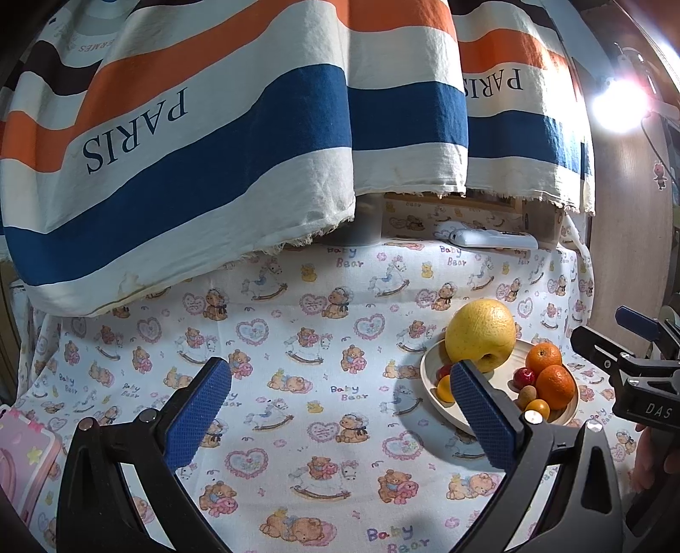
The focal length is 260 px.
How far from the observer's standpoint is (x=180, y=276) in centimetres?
18.5

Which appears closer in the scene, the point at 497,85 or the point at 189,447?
the point at 189,447

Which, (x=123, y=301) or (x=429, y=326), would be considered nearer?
(x=123, y=301)

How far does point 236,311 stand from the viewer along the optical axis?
264mm

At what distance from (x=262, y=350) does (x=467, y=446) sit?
0.236 m

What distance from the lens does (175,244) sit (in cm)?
18.1

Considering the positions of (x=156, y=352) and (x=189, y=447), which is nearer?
(x=189, y=447)

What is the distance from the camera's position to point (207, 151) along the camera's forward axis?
0.169 meters

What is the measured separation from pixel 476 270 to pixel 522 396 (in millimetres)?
167

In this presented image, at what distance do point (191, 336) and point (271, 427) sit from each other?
13.9 cm

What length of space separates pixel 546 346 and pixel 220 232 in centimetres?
36.1

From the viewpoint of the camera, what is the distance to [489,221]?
1.388ft

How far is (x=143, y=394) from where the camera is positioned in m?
0.221

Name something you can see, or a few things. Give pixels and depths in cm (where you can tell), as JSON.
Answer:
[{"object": "pink box", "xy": [25, 455]}, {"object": "plate", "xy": [429, 370], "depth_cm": 27.5}, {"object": "pomelo", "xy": [480, 334], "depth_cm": 24.2}]

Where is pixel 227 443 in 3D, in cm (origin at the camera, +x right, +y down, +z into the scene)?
(-9.8, 14.1, 18.4)

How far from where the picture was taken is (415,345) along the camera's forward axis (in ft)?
1.033

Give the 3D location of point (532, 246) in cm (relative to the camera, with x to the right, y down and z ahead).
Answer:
(27.4, -5.4, 29.4)

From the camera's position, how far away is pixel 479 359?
250 millimetres
